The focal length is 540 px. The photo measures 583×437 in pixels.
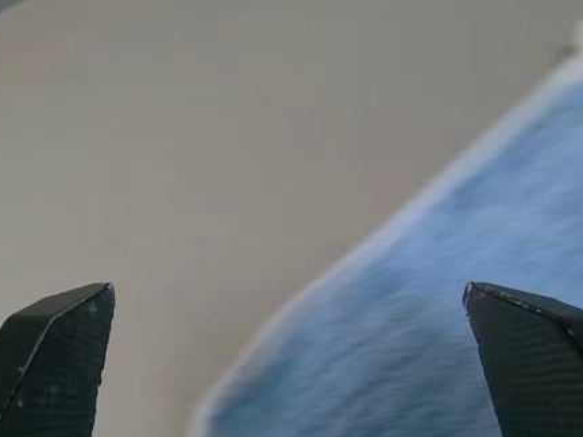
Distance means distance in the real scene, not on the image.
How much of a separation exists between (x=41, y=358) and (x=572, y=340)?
2.77 inches

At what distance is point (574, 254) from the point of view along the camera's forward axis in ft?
0.609

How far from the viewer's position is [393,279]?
19.1 cm

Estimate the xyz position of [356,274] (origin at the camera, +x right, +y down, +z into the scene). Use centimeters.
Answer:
(2.4, 2.1, 19.9)

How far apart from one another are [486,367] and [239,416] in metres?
0.090

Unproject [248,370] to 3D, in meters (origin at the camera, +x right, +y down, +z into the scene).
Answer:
(-0.014, 0.051, 0.176)

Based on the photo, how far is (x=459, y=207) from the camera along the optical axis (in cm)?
21.0

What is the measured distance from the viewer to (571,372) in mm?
73

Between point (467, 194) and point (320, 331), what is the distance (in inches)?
3.21

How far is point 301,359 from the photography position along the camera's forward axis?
6.86 inches

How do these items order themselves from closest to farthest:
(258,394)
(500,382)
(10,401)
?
1. (10,401)
2. (500,382)
3. (258,394)

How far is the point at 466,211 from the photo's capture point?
208mm

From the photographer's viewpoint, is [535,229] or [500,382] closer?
[500,382]

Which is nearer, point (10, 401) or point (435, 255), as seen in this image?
point (10, 401)

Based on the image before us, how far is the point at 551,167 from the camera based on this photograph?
0.216 meters

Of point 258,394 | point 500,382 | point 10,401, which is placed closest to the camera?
point 10,401

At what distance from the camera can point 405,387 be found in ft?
0.520

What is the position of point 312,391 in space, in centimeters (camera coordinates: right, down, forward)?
(0.6, 5.5, 16.5)

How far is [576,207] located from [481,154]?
0.045 metres

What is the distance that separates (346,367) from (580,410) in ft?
0.336

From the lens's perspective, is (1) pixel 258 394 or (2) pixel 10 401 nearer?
(2) pixel 10 401

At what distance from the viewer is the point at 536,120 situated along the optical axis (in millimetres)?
237

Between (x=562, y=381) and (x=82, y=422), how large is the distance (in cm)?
7.1
